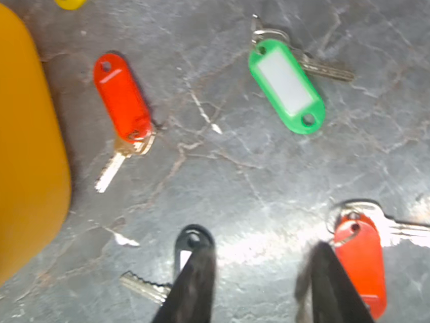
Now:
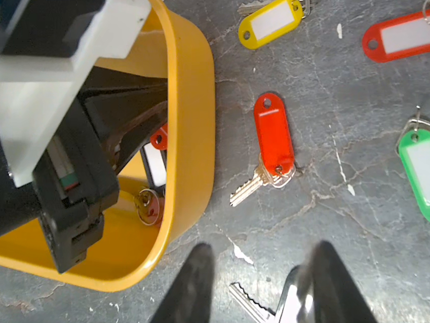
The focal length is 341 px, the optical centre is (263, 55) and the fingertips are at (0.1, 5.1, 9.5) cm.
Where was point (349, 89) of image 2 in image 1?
[189, 21]
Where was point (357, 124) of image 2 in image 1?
[205, 57]
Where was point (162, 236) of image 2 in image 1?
out of view
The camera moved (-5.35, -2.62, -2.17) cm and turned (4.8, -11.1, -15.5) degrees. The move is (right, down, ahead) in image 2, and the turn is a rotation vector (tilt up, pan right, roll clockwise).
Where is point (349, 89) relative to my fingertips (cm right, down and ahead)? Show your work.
In image 1: (189, 21)
Lens distortion: small
Corrected for the turn = (189, 21) rotated by (-4.8, 11.1, 15.5) degrees = (263, 41)
Disparity in x = 263 - 349 = -86 px
Pixels from centre = 263 - 263 = 0 px
Depth = (focal length · move right - pixels from centre · move ahead) / disparity = (341 · (-5.35) - 0 · (-2.17)) / (-86) = (-1824.35 - 0) / (-86) = -1824.35 / (-86) = 21.2 cm
Right of the camera ≈ 5.4 cm
Down from the camera ≈ 1.9 cm
From the fingertips = (right, down, depth) - fingertips = (5.4, 1.9, 21.2) - (0.1, 5.1, 9.5) = (5.3, -3.2, 11.7) cm
Between the fingers? no
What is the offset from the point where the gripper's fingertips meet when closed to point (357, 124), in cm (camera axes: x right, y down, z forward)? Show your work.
In image 1: (205, 57)
Lens distortion: small
Corrected for the turn = (205, 57) rotated by (-4.8, 11.1, 15.5) degrees = (269, 79)
Disparity in x = 269 - 357 = -88 px
Pixels from centre = 269 - 263 = 6 px
Depth = (focal length · move right - pixels from centre · move ahead) / disparity = (341 · (-5.35) - 6 · (-2.17)) / (-88) = (-1824.35 - (-13.02)) / (-88) = -1811.33 / (-88) = 20.6 cm
Right of the camera ≈ 5.7 cm
Down from the camera ≈ 3.9 cm
From the fingertips = (right, down, depth) - fingertips = (5.7, 3.9, 20.6) - (0.1, 5.1, 9.5) = (5.6, -1.2, 11.1) cm
Between the fingers? no
